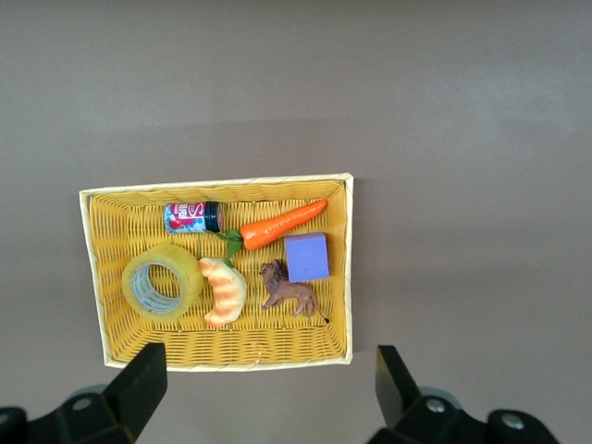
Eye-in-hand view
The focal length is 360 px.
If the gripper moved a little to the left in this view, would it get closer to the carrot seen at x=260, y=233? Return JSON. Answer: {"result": "yes"}
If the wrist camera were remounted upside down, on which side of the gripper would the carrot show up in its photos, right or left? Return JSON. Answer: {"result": "right"}
